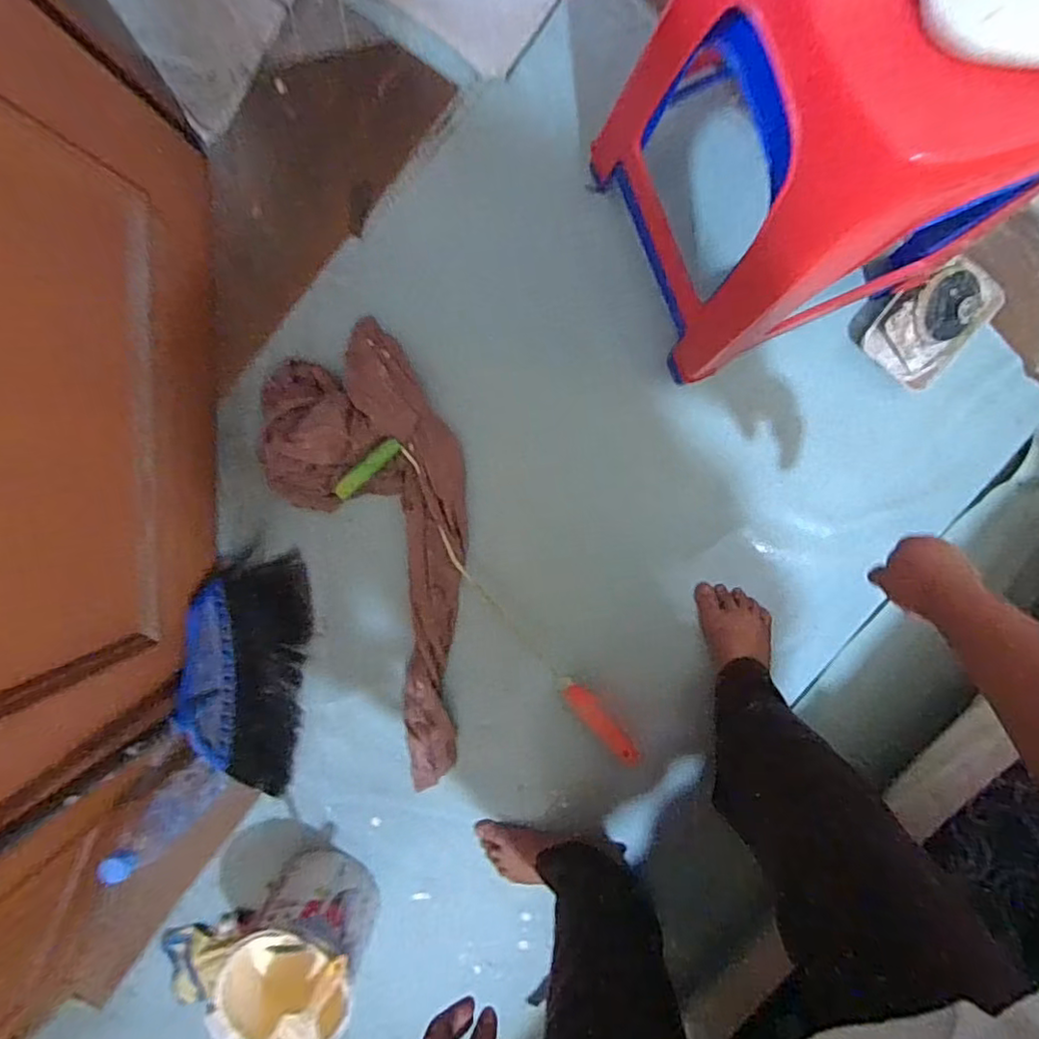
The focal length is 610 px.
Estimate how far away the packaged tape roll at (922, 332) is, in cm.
84.8
